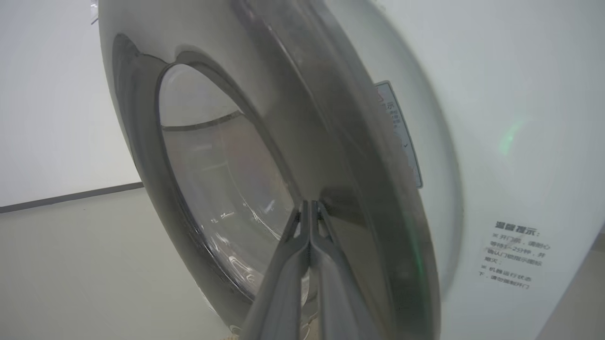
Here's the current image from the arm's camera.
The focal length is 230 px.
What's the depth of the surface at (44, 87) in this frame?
81.4 centimeters

